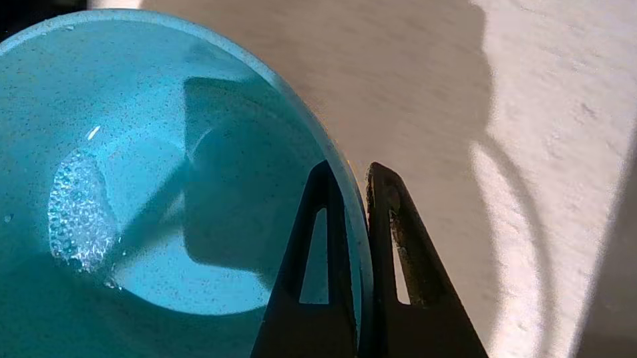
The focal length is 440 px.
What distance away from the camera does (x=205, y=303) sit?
0.19 m

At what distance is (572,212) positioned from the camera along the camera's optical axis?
0.25 meters

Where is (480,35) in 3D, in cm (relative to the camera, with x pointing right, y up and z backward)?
(8.6, 7.6, -23.3)

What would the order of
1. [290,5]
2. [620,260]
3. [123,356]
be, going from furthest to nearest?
[620,260] > [290,5] > [123,356]

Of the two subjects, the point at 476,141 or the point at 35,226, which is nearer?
the point at 35,226

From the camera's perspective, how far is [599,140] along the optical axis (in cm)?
24.2

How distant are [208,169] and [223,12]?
0.09 metres

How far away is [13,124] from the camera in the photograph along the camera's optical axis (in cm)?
15.6

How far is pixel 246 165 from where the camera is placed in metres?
0.18

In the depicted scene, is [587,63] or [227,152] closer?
[227,152]

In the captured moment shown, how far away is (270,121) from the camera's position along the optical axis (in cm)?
17.8

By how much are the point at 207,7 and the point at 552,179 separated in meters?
0.21

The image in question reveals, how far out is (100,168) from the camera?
0.603ft

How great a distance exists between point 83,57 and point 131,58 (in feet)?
0.05

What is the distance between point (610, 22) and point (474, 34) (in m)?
0.07

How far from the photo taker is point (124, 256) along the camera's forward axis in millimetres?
188

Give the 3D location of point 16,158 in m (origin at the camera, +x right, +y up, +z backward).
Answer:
(-0.117, 0.008, -0.164)
